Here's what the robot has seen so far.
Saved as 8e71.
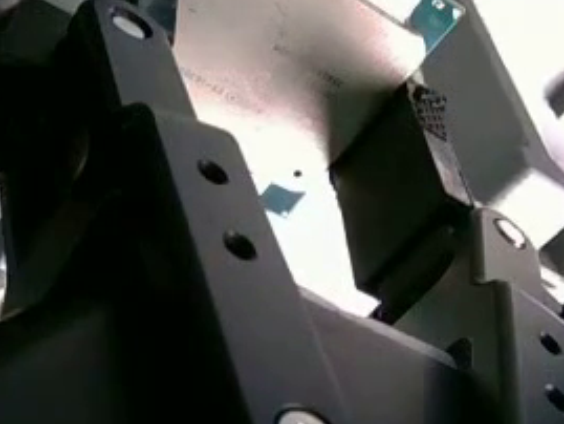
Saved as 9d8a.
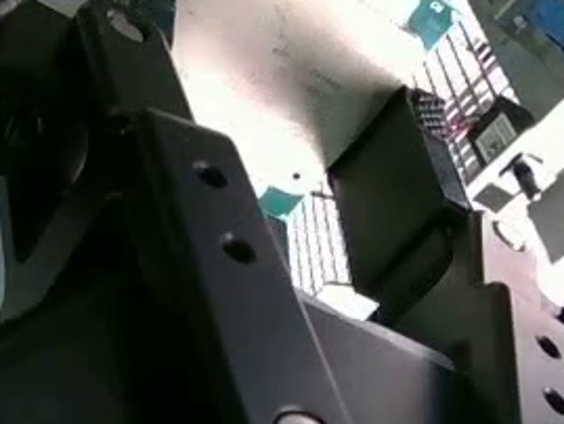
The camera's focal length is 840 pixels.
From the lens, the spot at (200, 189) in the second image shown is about 3 inches away.
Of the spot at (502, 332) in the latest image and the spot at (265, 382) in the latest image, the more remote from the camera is the spot at (502, 332) in the latest image.
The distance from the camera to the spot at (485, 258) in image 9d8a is 5 inches.
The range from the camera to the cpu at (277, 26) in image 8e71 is 6 inches.
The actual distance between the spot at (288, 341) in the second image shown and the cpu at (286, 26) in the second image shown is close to 3 inches.
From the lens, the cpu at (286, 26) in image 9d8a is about 6 inches away.
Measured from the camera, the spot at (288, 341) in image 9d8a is 3 inches away.
